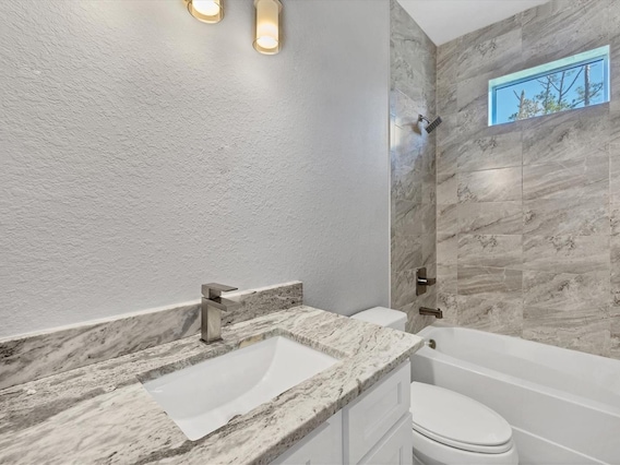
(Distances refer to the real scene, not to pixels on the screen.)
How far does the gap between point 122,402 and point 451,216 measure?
237 centimetres

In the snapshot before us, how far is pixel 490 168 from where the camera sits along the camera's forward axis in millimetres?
2129

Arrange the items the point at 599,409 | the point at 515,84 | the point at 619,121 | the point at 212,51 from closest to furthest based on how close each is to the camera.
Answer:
the point at 212,51 < the point at 599,409 < the point at 619,121 < the point at 515,84

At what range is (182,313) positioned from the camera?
0.85m

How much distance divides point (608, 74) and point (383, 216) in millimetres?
1664

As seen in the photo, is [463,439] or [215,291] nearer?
[215,291]

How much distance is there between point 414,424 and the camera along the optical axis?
121 cm

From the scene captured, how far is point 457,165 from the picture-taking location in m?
2.28

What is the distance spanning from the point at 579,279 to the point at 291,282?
75.9 inches

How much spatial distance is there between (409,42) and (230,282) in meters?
2.07

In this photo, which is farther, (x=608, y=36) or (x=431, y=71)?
(x=431, y=71)

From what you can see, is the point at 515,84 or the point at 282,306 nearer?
the point at 282,306

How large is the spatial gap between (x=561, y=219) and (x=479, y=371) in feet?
3.86

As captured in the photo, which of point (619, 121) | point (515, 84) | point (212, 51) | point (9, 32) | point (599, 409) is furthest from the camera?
point (515, 84)

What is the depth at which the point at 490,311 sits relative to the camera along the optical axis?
2.14m

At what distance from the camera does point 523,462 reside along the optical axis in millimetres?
1440

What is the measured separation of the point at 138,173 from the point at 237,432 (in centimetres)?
68

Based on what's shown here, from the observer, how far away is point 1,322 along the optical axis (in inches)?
24.2

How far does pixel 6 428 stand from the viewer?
48 centimetres

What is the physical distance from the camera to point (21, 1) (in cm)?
64

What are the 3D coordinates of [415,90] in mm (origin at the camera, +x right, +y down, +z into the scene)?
(772, -1041, 2072)

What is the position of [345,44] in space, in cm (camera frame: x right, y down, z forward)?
(18, -96, 144)

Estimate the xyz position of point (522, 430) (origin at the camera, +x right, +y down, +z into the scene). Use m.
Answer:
(1.08, 1.00, 1.43)
